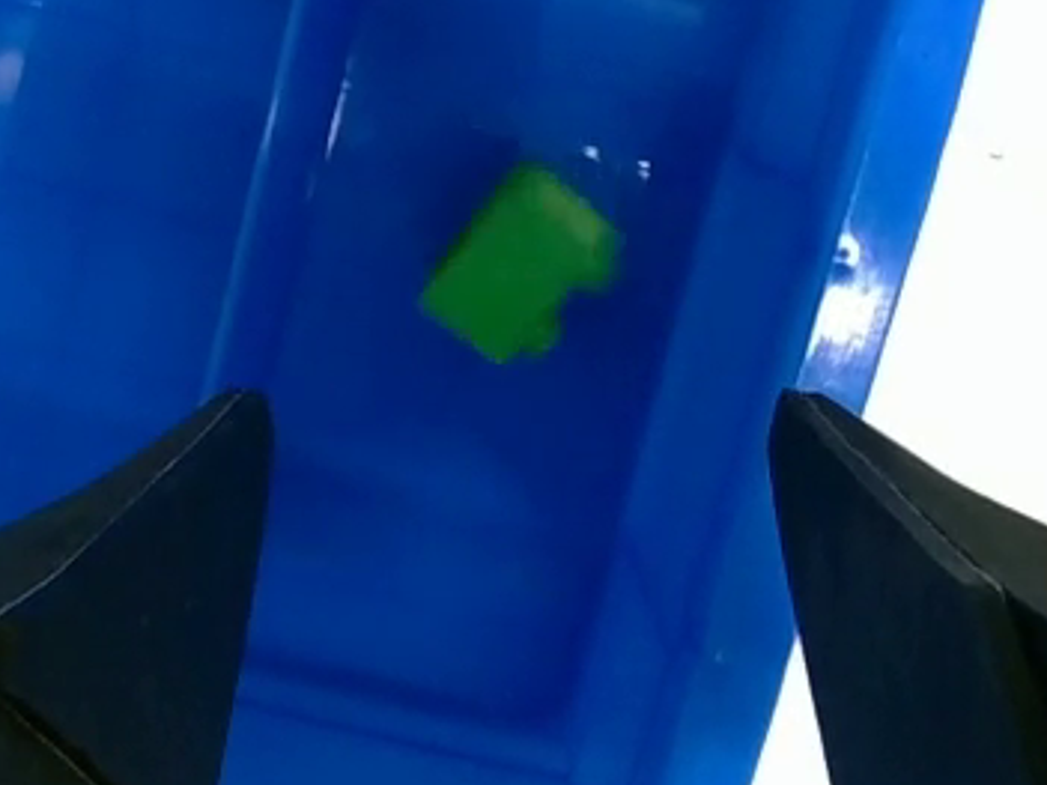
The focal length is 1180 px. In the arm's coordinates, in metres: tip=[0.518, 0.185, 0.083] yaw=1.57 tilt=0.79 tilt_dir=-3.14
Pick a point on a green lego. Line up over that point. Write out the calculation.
Green lego: pixel (535, 249)
Spot straight below the gripper: (521, 346)
Offset right in the image: about 0.003 m
Offset up in the image: about 0.017 m
Image right, in the arm's axes = (cos(yaw), sin(yaw)) = (cos(1.57), sin(1.57)) = (0.001, 1.000)
Image up, in the arm's axes = (-sin(yaw), cos(yaw)) = (-1.000, 0.001)
Move = offset right * image right + offset up * image up = 0.003 * (0.001, 1.000) + 0.017 * (-1.000, 0.001) = (-0.017, 0.003) m
Target = tip + move = (0.518, 0.185) + (-0.017, 0.003) = (0.501, 0.188) m
Distance to move = sqrt((-0.017)^2 + 0.003^2) = 0.017 m
Lined up already (within 0.02 m)? 0.017 < 0.02, so yes
